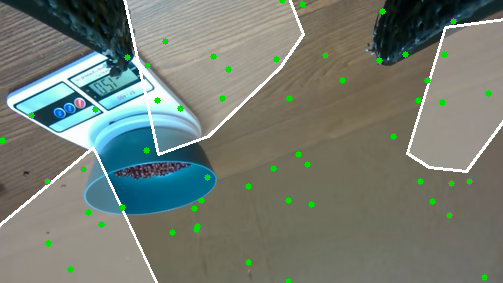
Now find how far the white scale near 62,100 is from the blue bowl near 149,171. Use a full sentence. The white scale near 62,100 lies at a distance from the blue bowl near 149,171 of about 15.6 cm.
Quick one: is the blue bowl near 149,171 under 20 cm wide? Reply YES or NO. YES
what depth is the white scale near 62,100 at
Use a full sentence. From the lens, the white scale near 62,100 is about 28.0 cm away.
